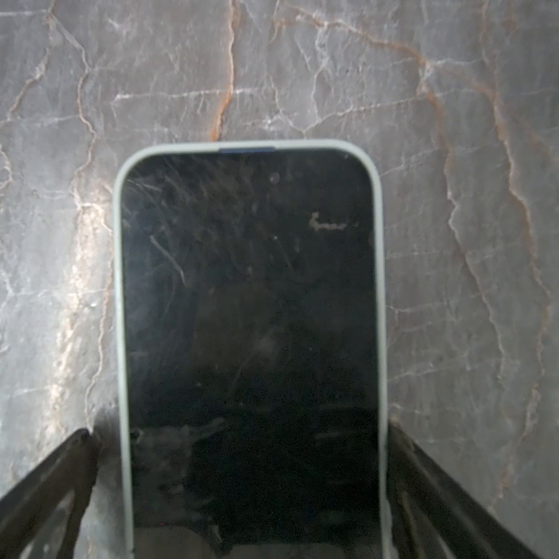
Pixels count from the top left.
<question>Sorting detections by x descending, would the white case seen at (119, 290) come before or after an object sitting exactly at the image centre?
a. before
b. after</question>
<answer>b</answer>
<question>If one arm comes in from the left edge of the photo and another from the right, which arm is nearer to the white case seen at (119, 290), right or left?
a. right
b. left</question>
<answer>b</answer>
